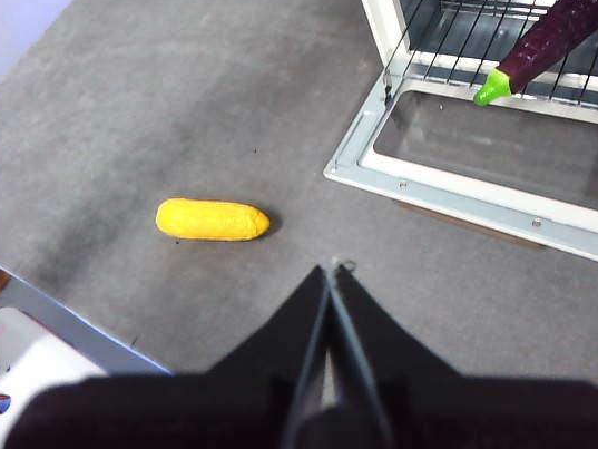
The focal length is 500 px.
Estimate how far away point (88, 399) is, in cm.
5.4
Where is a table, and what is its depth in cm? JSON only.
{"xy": [167, 83], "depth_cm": 71.8}
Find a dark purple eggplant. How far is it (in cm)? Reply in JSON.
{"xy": [561, 29], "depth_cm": 41.4}
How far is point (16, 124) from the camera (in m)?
0.775
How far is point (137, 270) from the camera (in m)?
0.570
